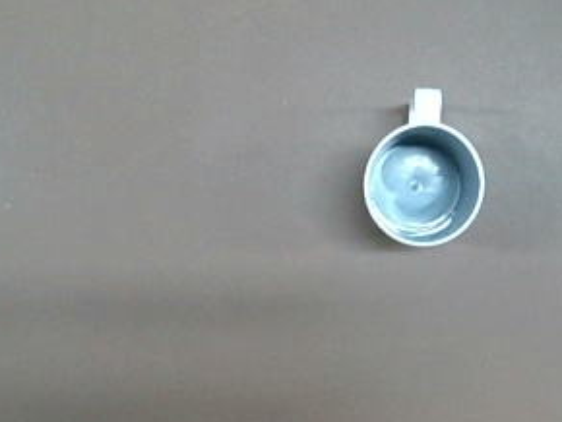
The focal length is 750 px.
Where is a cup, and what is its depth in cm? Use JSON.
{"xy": [425, 171], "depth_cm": 58.7}
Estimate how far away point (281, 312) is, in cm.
62.2
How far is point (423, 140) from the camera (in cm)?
57.2
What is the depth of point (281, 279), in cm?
61.8
